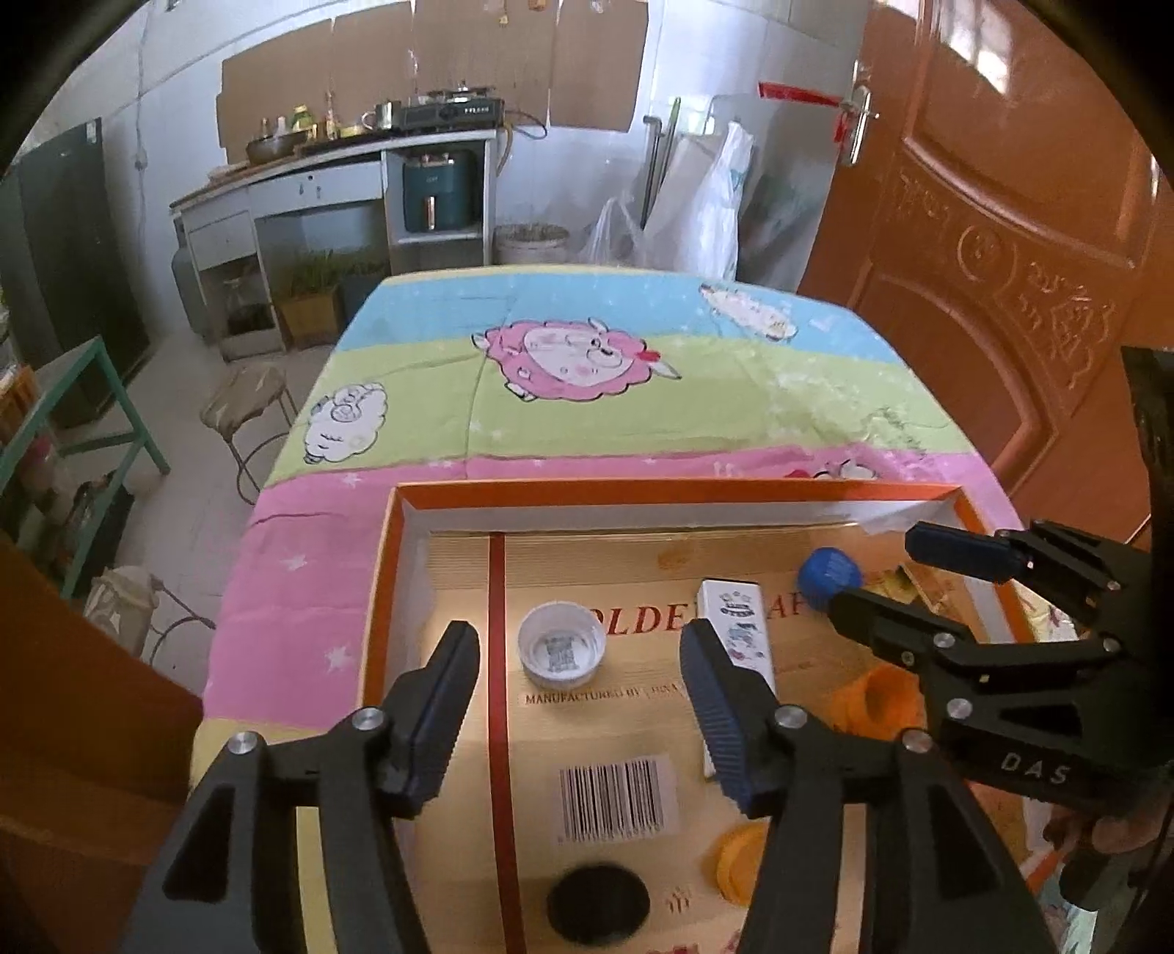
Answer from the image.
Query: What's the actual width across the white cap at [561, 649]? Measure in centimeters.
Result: About 3.0 cm
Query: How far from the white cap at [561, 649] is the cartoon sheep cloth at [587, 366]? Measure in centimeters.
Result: About 19.2 cm
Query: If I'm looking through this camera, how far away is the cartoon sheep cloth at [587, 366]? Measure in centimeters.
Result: About 28.0 cm
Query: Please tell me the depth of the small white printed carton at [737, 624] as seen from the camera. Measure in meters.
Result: About 0.154 m
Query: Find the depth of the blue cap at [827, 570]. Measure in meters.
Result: About 0.173 m
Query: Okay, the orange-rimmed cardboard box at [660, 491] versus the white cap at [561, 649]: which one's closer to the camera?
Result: The white cap
